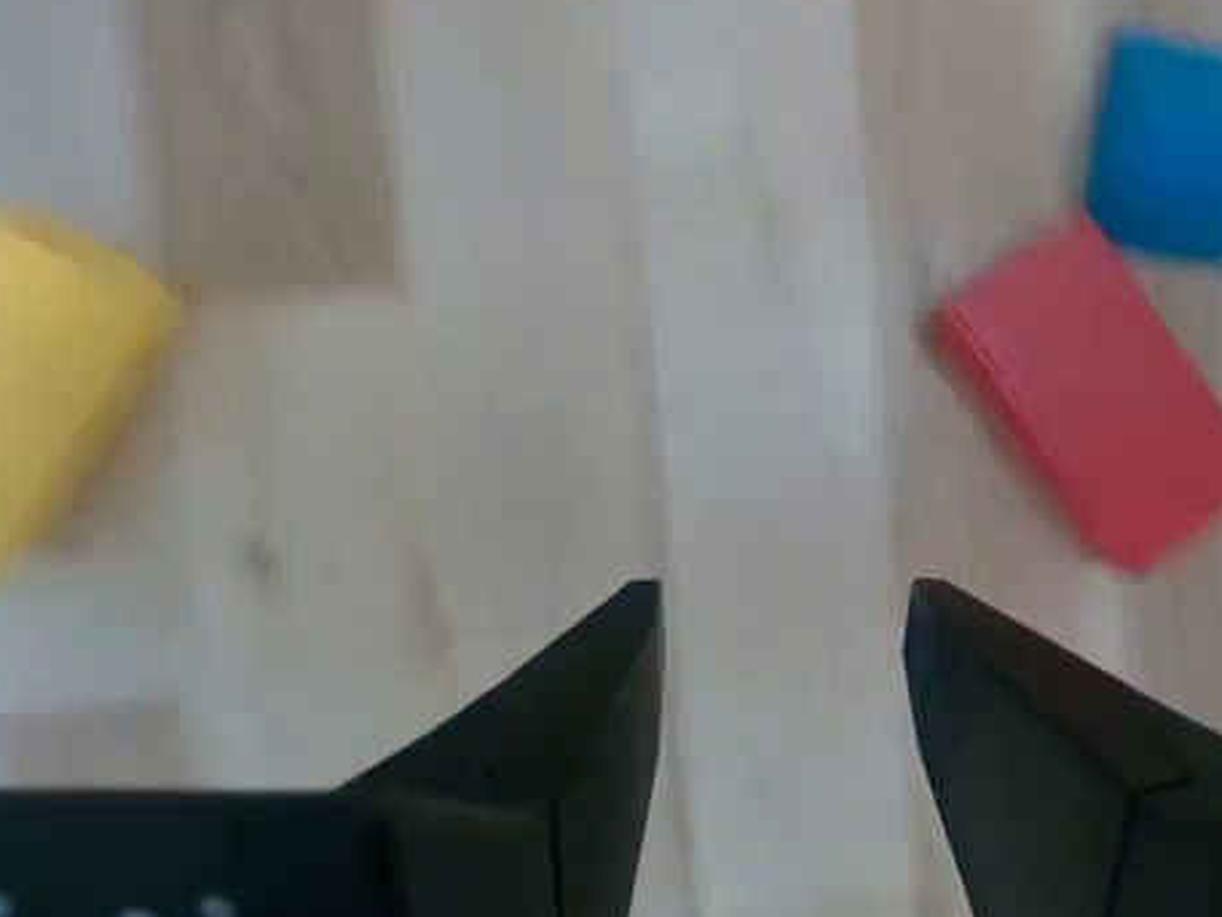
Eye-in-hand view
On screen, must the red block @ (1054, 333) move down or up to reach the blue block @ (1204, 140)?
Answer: Up
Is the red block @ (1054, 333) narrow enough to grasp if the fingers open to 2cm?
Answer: No
